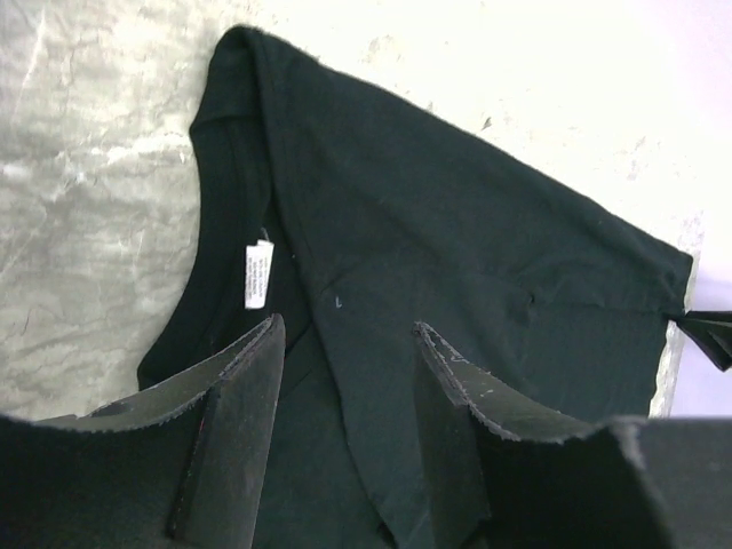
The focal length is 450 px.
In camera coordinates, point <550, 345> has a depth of 440 mm.
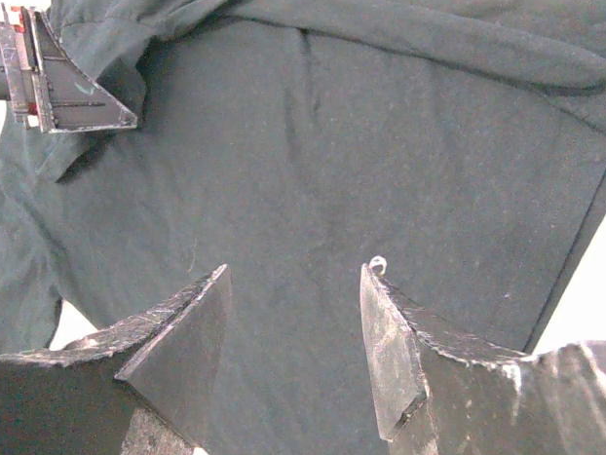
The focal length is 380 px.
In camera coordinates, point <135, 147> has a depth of 416 mm.
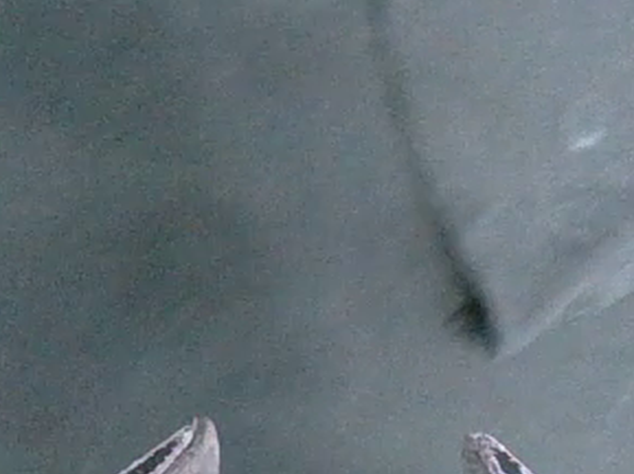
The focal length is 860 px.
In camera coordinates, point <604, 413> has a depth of 297 mm.
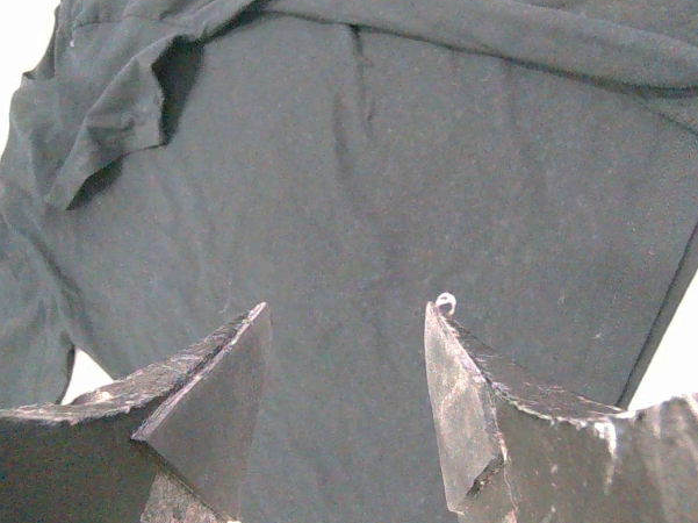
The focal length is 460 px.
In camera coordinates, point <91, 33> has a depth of 511 mm.
